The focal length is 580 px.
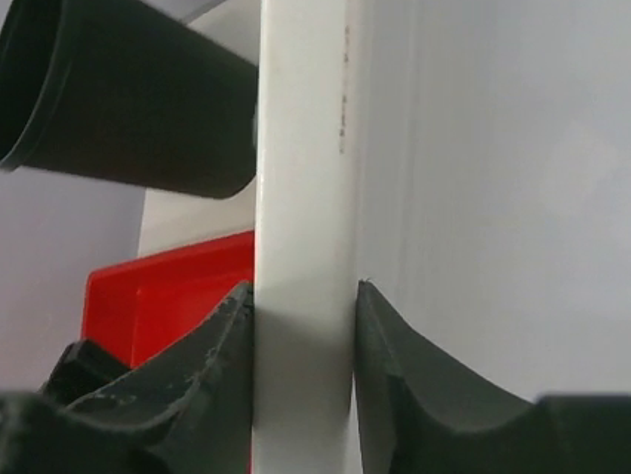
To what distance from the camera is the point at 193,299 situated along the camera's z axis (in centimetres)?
75.6

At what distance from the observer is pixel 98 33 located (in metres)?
0.518

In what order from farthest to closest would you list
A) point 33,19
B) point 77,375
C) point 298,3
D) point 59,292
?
point 59,292 > point 33,19 > point 77,375 > point 298,3

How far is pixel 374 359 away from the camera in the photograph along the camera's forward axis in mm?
91

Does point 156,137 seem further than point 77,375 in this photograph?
Yes

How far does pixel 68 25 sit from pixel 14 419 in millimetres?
540

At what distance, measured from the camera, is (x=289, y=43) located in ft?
0.406

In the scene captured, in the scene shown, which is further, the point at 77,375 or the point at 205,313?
the point at 205,313

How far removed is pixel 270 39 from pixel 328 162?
3.0 centimetres

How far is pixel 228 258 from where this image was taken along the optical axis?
24.90 inches

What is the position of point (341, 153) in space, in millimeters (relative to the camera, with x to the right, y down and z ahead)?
(6, -18, 126)

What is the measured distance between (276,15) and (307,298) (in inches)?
2.45

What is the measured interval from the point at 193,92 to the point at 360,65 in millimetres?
513

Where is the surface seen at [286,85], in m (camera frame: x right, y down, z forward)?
(-0.006, -0.033, 0.124)

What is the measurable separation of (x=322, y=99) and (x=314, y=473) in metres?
0.084

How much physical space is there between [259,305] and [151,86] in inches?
19.48

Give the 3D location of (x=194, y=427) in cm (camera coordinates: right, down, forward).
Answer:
(-1.3, 2.0, 6.2)

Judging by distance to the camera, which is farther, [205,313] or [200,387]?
[205,313]

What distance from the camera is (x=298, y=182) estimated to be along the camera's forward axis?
0.126 m

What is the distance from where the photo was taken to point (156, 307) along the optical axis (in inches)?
32.08

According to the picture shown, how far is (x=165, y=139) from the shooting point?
0.602 meters

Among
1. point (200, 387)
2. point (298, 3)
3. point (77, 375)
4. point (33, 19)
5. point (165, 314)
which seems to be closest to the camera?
point (200, 387)

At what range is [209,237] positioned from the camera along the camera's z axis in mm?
755
